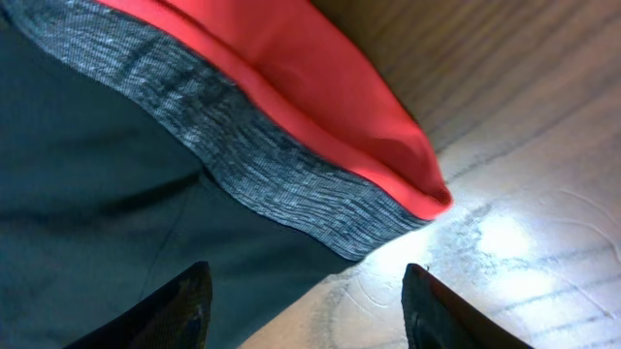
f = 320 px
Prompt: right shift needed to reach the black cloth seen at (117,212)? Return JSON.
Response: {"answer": false}

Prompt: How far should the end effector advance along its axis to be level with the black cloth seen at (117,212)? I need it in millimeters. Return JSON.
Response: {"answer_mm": 68}

